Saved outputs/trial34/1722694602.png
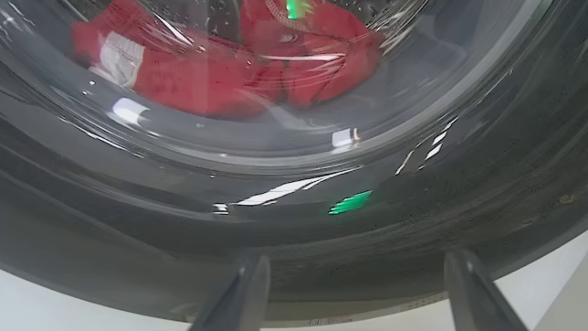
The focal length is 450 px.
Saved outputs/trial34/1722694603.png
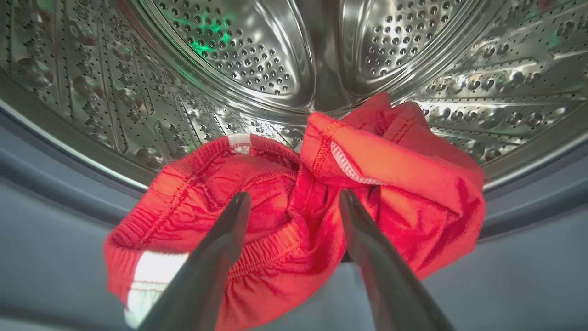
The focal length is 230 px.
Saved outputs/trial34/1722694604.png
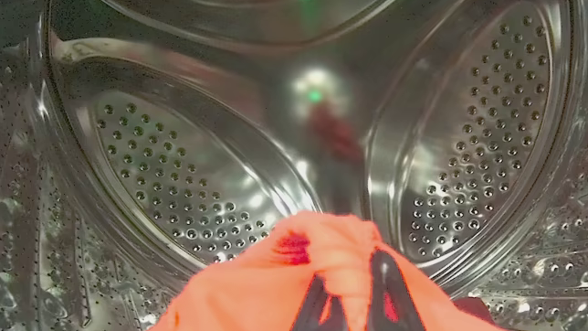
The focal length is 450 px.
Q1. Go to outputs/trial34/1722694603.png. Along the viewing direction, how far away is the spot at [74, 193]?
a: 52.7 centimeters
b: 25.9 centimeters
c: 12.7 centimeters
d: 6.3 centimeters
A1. c

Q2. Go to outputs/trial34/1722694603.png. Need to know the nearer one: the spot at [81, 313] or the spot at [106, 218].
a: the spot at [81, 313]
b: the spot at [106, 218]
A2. a

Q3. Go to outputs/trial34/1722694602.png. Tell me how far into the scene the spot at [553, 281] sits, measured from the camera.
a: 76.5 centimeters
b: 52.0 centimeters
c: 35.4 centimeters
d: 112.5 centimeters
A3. c

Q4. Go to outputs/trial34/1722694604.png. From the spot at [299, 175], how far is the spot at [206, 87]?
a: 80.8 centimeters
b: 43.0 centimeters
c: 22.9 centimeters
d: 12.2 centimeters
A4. d

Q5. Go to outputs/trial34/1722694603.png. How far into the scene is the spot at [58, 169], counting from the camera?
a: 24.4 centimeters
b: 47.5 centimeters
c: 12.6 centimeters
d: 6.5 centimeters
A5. c

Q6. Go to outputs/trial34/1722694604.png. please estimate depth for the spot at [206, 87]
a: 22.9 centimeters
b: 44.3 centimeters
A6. b

